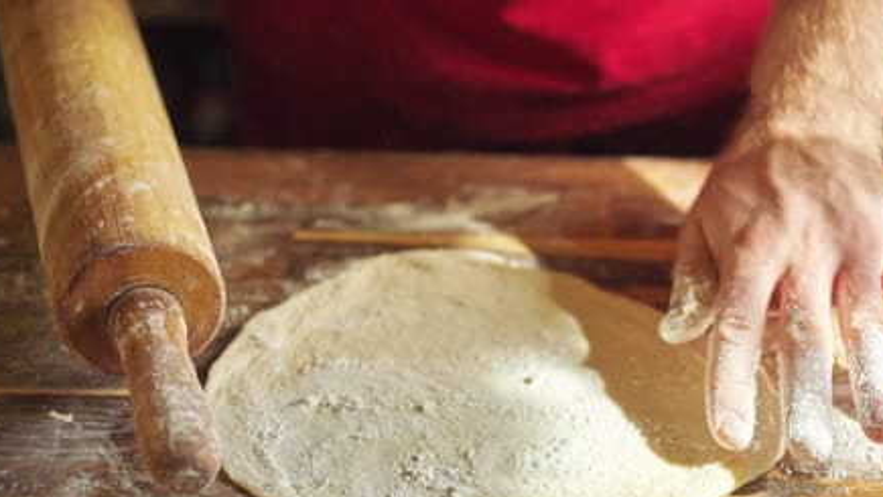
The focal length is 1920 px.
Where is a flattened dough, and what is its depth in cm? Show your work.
Position in the image: (471, 410)
Edge pixels: (208, 386), (780, 439)
Size in the image = sqrt((780 - 208)**2 + (439 - 386)**2) = 574 px
Physical size ~ 28.0 cm
Depth = focal length * physical size / size in the image = 1920 * 28.0 / 574 = 93.7 cm
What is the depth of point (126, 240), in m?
0.86
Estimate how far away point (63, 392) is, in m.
0.95
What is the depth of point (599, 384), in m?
0.95
